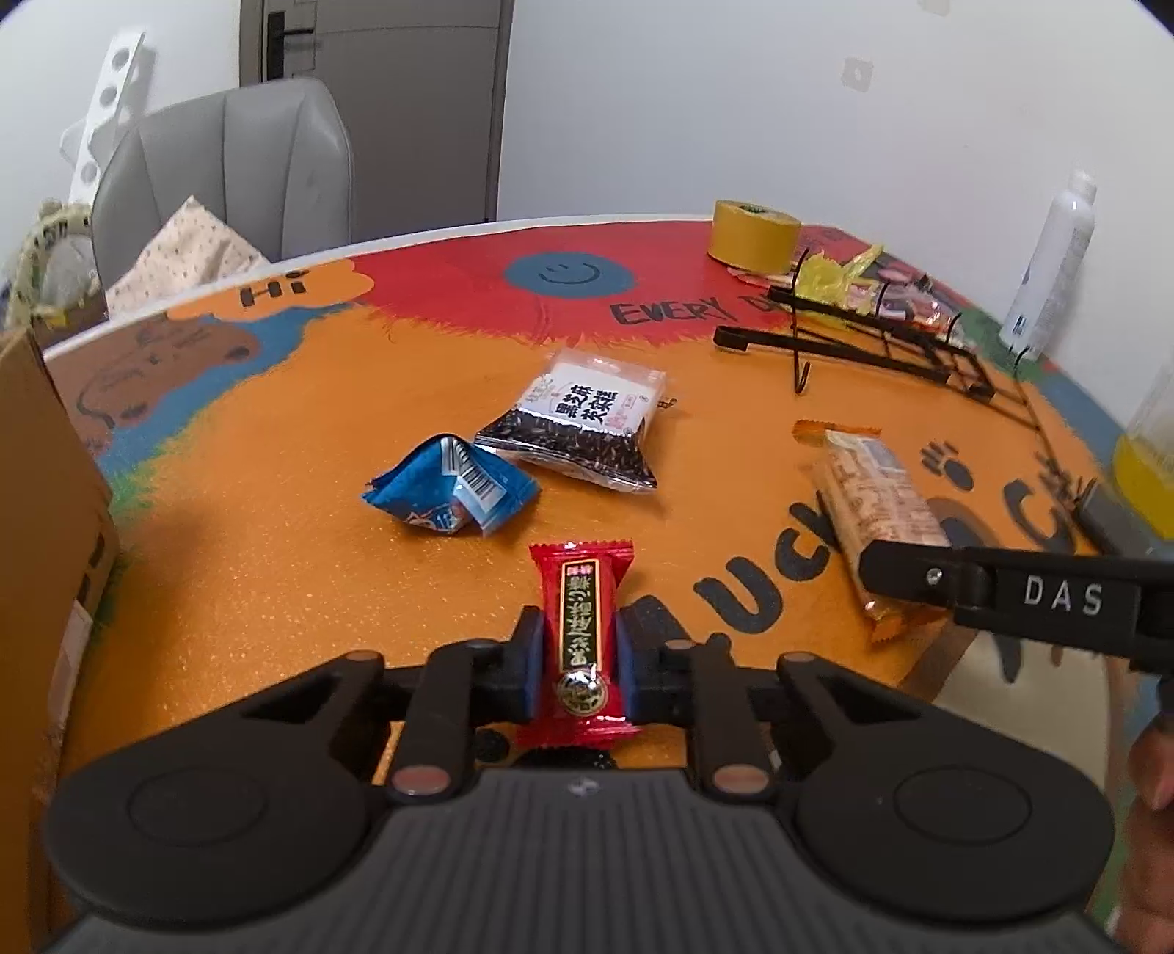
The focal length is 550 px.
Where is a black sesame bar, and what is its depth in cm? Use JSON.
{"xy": [580, 426], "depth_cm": 20.6}
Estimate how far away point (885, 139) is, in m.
0.601
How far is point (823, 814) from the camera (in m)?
0.050
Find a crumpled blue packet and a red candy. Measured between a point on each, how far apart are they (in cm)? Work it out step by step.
Crumpled blue packet: at (452, 496), depth ≈ 18.7 cm
Red candy: at (584, 632), depth ≈ 13.9 cm
Difference in the image plane ≈ 5.7 cm
Depth difference = 18.7 − 13.9 = 4.8 cm
Total distance = √(difference in the image plane² + depth difference²) = √(5.7² + 4.8²) = 7.5 cm
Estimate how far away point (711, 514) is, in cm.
22.3
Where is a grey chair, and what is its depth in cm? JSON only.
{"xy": [228, 169], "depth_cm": 66.2}
